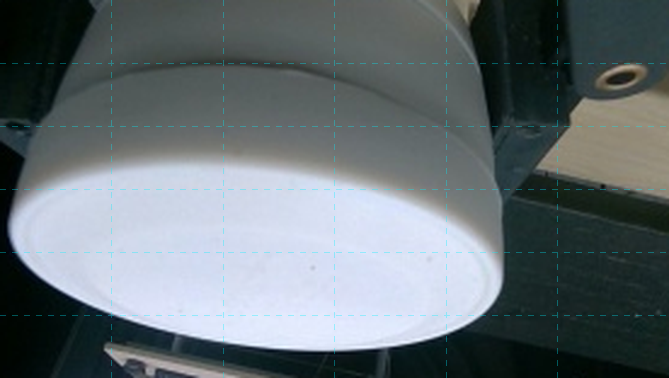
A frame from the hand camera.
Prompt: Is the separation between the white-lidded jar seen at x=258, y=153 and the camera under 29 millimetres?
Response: No

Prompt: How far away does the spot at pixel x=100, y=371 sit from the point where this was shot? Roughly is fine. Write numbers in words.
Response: One thousand six hundred forty-eight millimetres

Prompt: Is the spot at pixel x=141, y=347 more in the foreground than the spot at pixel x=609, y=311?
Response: No

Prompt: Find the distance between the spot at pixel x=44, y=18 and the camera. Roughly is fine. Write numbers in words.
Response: Seventy-seven millimetres

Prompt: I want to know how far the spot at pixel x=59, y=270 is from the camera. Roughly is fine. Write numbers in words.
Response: Seventy millimetres

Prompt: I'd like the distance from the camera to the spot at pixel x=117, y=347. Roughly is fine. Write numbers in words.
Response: One thousand four hundred forty millimetres

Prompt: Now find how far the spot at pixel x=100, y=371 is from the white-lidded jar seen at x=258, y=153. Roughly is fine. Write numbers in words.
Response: One thousand eight hundred fifty-two millimetres

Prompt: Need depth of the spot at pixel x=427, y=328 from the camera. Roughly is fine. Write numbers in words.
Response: Seventy-seven millimetres

